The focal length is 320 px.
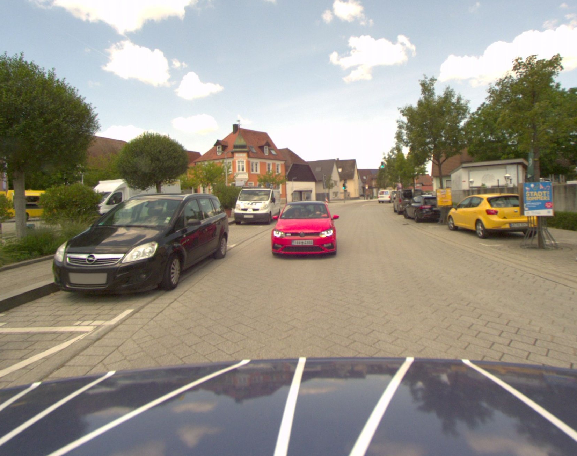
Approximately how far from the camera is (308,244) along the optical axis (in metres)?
7.50

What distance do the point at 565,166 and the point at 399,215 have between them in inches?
1304

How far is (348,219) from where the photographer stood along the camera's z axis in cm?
2096

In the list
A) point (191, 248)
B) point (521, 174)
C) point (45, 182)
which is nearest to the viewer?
point (191, 248)

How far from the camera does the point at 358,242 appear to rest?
11215 millimetres

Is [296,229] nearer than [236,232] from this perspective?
Yes

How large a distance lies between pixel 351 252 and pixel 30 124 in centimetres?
822

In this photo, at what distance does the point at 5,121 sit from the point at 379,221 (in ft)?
57.7

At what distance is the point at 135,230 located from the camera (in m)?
6.76

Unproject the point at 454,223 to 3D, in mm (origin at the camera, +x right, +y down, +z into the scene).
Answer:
(6455, -194, 12063)

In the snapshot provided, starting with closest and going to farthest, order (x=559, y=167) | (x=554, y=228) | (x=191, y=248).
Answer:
(x=191, y=248)
(x=554, y=228)
(x=559, y=167)

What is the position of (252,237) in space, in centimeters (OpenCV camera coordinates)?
(-138, 35, 1263)

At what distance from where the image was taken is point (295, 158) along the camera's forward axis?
191ft

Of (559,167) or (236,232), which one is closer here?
(236,232)

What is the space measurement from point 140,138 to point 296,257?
9.42m

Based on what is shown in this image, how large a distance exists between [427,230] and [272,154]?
4309cm

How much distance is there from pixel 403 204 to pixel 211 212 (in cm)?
1794

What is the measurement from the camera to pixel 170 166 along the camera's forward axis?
13.6 m

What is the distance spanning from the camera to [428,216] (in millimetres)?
15505

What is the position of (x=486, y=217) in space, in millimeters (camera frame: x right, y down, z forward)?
(6219, -345, 9686)

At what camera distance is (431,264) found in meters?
7.45

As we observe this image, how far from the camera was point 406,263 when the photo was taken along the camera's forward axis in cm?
767

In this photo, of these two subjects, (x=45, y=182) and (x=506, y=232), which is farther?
(x=506, y=232)
